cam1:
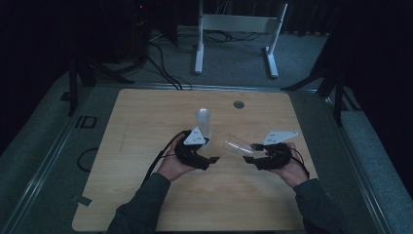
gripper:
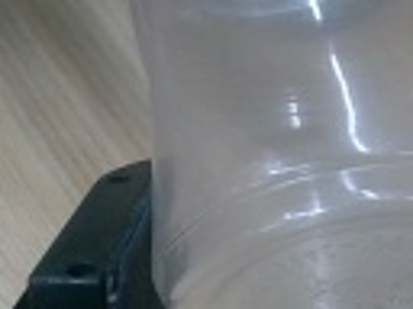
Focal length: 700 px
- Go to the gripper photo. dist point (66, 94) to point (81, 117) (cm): 1.3
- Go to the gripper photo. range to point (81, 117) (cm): 26.1
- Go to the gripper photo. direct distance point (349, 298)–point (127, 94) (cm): 19.3
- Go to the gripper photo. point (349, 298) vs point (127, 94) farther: point (127, 94)
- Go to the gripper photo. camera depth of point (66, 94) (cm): 26.7
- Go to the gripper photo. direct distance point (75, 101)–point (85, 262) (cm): 19.7
